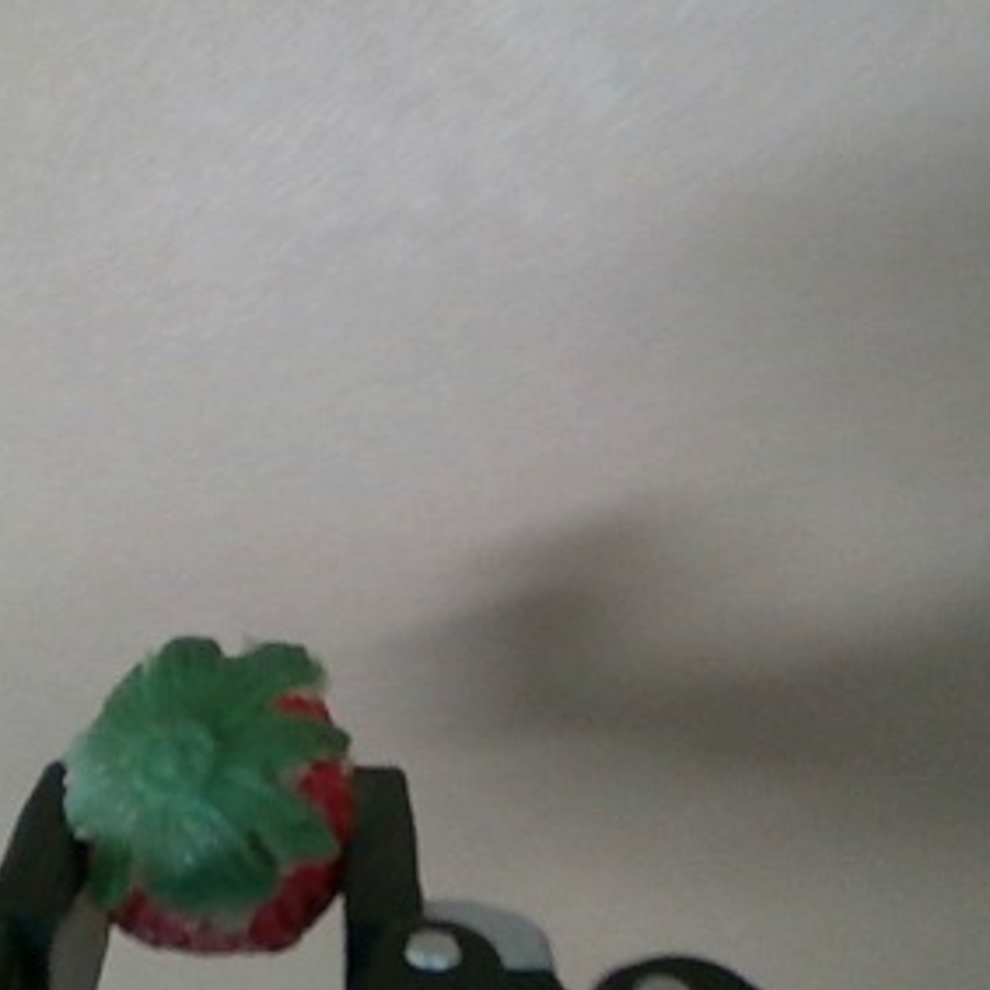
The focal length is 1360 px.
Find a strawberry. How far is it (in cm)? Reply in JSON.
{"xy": [208, 785], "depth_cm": 13.7}
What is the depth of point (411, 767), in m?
0.21
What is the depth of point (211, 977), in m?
0.24
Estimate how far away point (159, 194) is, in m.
0.21
